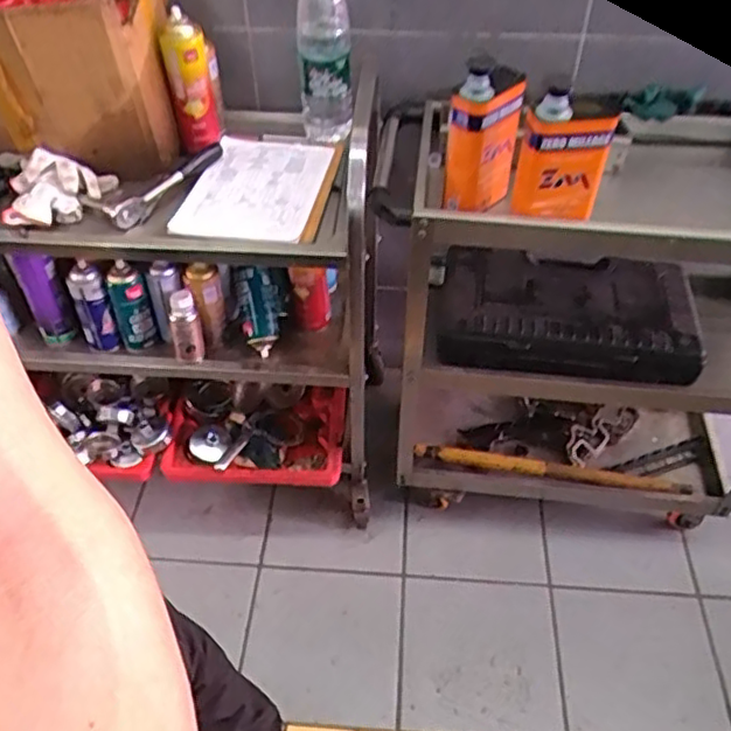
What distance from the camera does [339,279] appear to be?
4.690 ft

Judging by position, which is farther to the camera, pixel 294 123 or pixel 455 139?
pixel 294 123

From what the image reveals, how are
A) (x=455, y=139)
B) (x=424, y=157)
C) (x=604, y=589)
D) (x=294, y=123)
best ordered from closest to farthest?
(x=455, y=139) → (x=424, y=157) → (x=294, y=123) → (x=604, y=589)

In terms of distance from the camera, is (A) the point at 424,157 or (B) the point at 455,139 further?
(A) the point at 424,157

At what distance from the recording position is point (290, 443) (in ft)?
4.806

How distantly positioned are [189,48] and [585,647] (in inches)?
53.20

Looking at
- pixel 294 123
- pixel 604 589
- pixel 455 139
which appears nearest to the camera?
pixel 455 139

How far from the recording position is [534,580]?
149.5 cm

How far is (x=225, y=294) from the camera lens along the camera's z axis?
1.312 m

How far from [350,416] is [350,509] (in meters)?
0.235

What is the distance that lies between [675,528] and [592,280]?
0.623 m

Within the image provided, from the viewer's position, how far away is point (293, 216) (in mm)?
1118

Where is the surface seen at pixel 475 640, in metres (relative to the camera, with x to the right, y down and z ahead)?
(0.224, 0.558, 1.415)

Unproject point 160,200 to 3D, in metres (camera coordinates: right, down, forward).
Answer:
(-0.341, -0.275, 1.162)

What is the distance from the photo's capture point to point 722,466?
1.607 metres

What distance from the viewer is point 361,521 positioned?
5.067 ft

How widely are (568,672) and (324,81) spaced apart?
1.236m

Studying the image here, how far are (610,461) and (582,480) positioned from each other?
0.116m

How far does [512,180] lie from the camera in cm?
105.0

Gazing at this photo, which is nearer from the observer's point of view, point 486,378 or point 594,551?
point 486,378

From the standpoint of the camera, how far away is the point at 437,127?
1.148 meters

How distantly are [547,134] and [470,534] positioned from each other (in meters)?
0.936

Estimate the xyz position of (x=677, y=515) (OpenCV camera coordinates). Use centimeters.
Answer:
(69.0, 33.2, 154.2)
